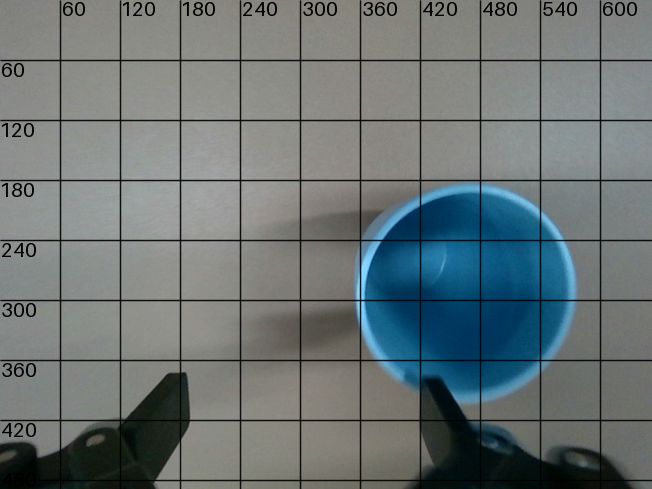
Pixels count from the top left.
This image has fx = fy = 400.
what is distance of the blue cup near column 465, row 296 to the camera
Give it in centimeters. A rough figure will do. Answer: 22
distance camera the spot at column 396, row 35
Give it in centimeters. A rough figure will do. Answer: 23
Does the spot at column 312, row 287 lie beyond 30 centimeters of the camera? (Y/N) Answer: N
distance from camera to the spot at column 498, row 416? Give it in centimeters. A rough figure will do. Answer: 26
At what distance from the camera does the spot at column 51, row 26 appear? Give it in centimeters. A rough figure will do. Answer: 22
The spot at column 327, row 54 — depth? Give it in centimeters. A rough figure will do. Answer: 23
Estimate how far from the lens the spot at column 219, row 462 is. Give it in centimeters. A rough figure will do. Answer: 25
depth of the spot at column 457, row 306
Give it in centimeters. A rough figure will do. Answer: 22
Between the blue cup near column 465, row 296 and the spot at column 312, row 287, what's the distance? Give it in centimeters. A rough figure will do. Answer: 9
